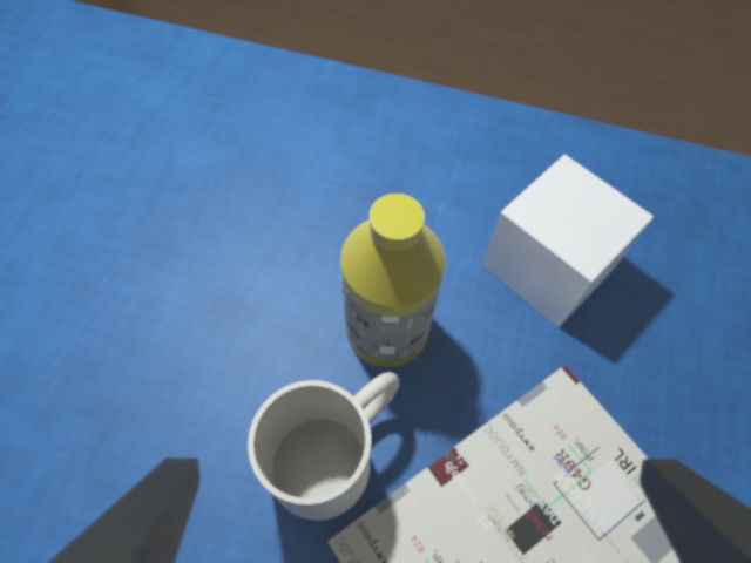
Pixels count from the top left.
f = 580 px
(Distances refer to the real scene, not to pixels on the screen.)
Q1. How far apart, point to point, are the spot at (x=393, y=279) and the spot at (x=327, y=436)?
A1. 14.0cm

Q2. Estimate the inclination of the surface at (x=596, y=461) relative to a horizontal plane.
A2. 0 deg

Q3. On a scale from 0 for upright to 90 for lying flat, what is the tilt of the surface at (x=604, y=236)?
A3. 90 deg

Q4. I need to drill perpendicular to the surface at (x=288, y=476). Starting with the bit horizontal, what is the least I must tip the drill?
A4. 90 deg

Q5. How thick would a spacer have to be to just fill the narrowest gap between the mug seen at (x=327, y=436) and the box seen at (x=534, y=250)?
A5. 13.2cm

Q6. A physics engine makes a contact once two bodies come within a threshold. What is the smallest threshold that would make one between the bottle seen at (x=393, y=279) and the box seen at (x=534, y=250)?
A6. 6.4cm

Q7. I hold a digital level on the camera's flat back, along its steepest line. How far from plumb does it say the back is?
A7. 62 deg

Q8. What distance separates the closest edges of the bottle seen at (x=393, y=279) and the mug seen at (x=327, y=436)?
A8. 2.3cm

